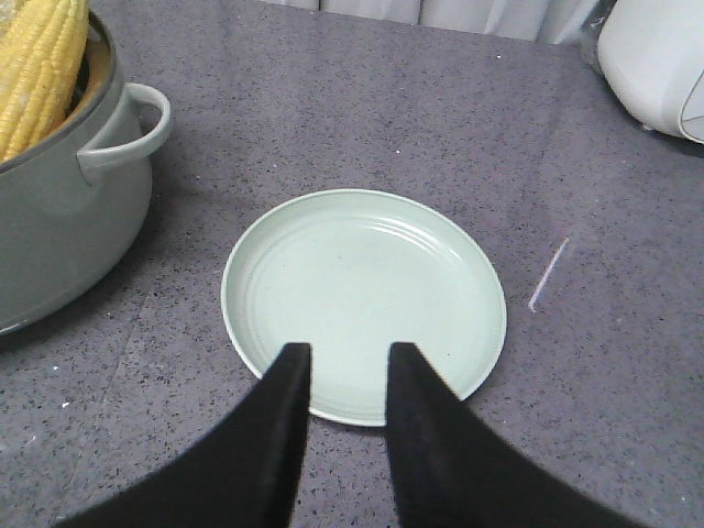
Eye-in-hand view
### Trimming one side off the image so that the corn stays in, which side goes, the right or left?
right

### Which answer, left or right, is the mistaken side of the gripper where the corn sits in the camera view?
right

